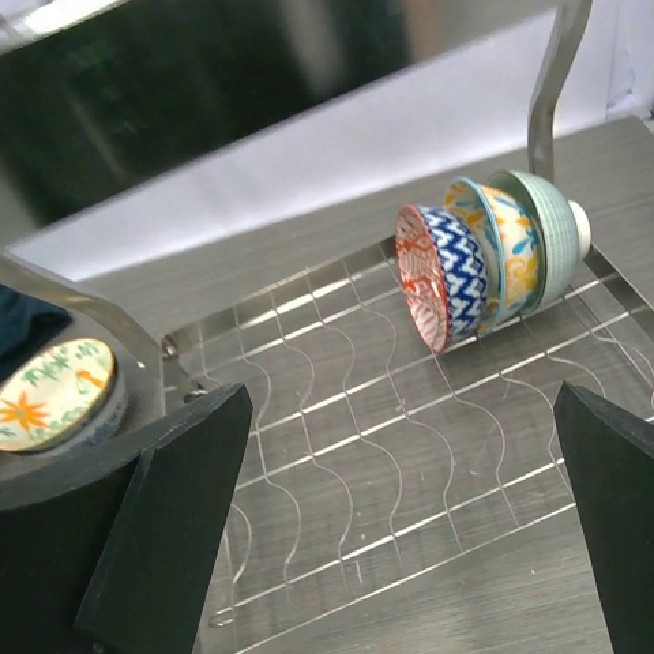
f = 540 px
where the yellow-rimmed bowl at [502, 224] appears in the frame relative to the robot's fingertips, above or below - Above.
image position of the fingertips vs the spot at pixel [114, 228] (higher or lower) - Lower.
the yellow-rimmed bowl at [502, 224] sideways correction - 7 cm right.
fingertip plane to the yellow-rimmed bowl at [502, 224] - 21 cm.
